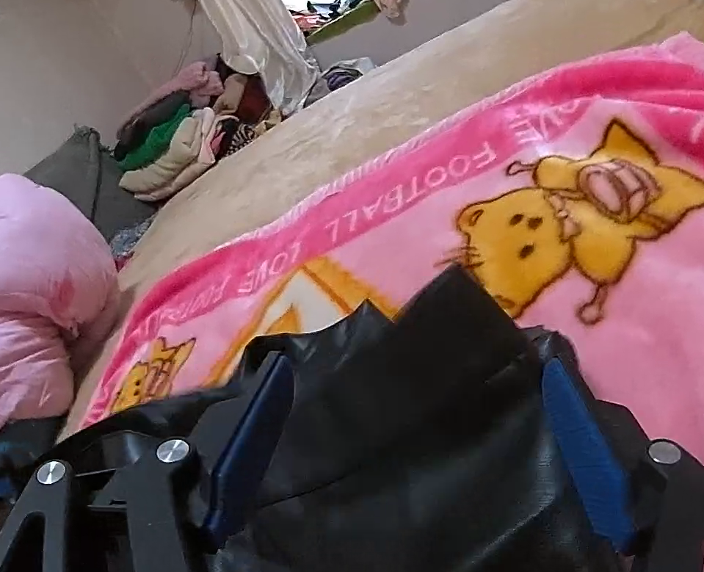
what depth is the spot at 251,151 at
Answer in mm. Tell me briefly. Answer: Along the camera's viewing axis, the spot at 251,151 is 1622 mm out.
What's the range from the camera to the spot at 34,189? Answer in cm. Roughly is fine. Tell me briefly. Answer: From where the picture was taken, the spot at 34,189 is about 90 cm away.
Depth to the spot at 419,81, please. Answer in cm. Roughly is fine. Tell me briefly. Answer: The z-distance from the camera to the spot at 419,81 is 97 cm.
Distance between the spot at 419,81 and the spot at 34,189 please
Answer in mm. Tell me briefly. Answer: The 3D distance between the spot at 419,81 and the spot at 34,189 comes to 993 mm.
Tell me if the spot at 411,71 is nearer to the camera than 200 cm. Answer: Yep.
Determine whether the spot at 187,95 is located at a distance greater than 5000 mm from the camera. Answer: Nope.
